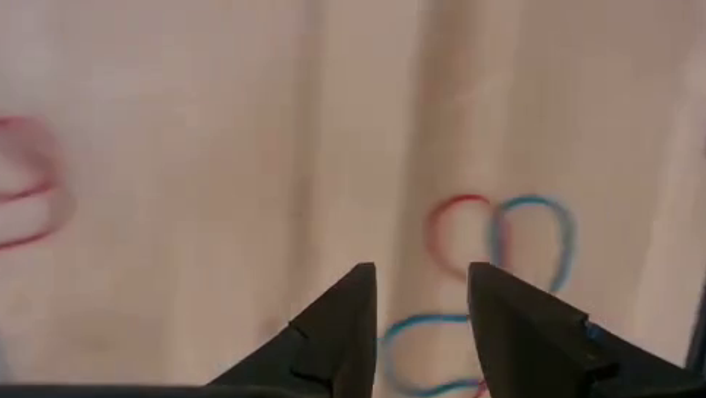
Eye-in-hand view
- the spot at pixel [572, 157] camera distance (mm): 223
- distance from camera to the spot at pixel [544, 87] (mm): 213
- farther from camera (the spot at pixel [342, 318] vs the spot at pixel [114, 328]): spot at pixel [114, 328]
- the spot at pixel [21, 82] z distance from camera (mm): 175
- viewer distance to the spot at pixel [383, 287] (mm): 218
